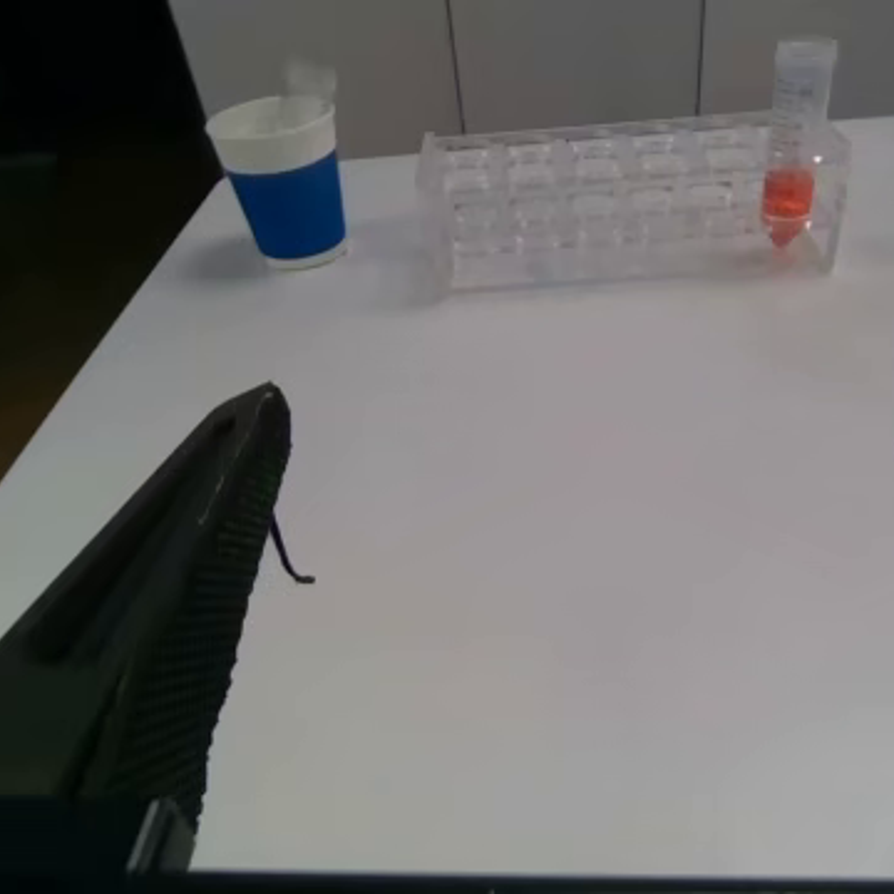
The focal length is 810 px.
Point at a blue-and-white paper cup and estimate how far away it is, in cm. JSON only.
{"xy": [271, 135], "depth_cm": 46.5}
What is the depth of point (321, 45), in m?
1.20
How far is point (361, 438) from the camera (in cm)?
38.9
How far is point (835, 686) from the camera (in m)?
0.27
